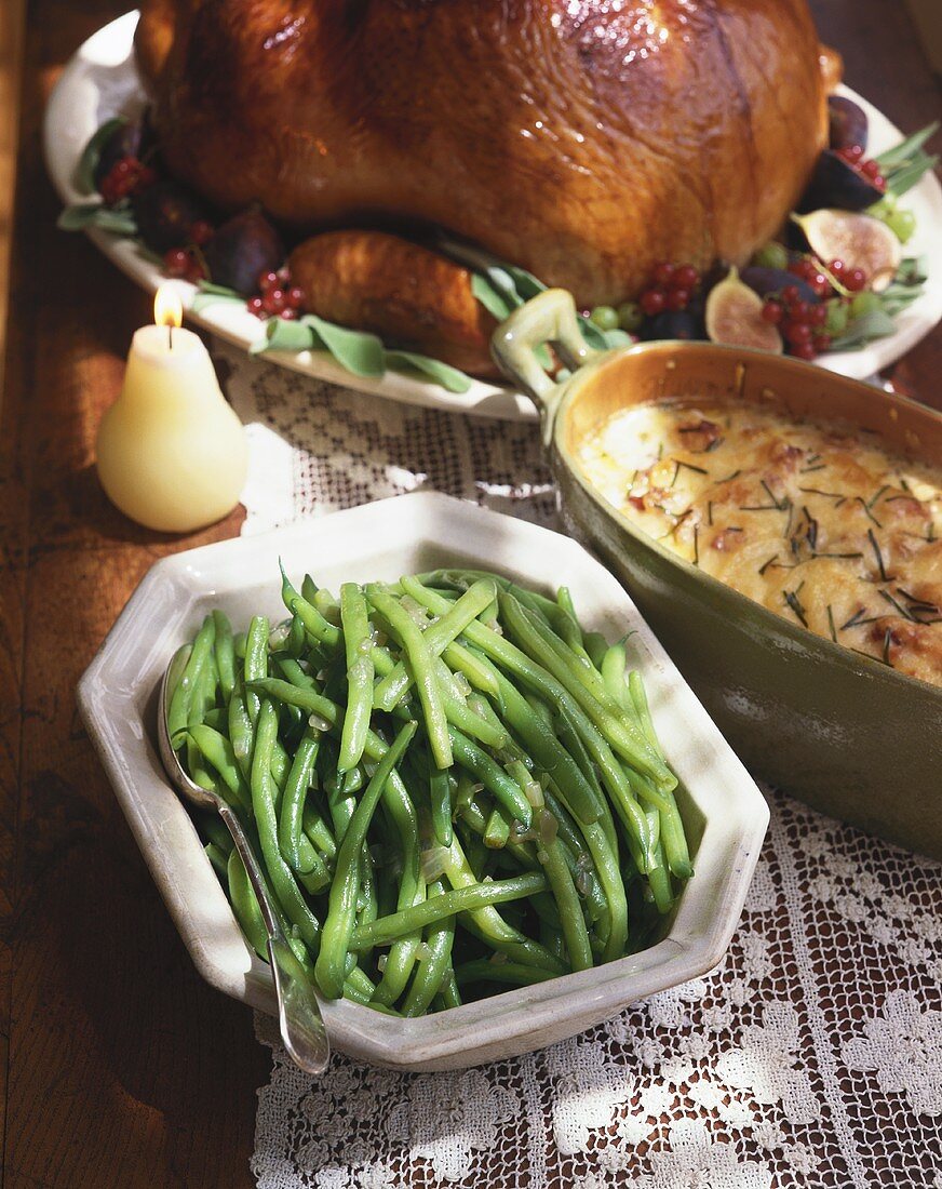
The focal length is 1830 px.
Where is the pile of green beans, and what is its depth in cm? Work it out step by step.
Position in the image: (432, 787)
Edge pixels: (179, 684), (678, 887)
Span in the image = sqrt((678 - 179)**2 + (887 - 684)**2) = 539 px
Real span ~ 19.7 cm
Depth = focal length * real span / span in the image = 1830 * 19.7 / 539 = 66.9 cm
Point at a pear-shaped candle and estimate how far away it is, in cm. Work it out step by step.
Position in the image: (171, 430)
Edge pixels: (164, 285), (178, 531)
Span in the image = sqrt((178 - 164)**2 + (531 - 285)**2) = 246 px
Real span ~ 11.0 cm
Depth = focal length * real span / span in the image = 1830 * 11.0 / 246 = 81.8 cm
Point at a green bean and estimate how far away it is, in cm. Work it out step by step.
Position in the image: (350, 876)
Edge pixels: (322, 991), (407, 723)
Span in the image = sqrt((407 - 322)**2 + (991 - 723)**2) = 281 px
Real span ~ 9.9 cm
Depth = focal length * real span / span in the image = 1830 * 9.9 / 281 = 64.5 cm
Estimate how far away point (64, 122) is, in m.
1.015
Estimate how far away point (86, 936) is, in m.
0.707
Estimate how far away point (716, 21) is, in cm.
88.2
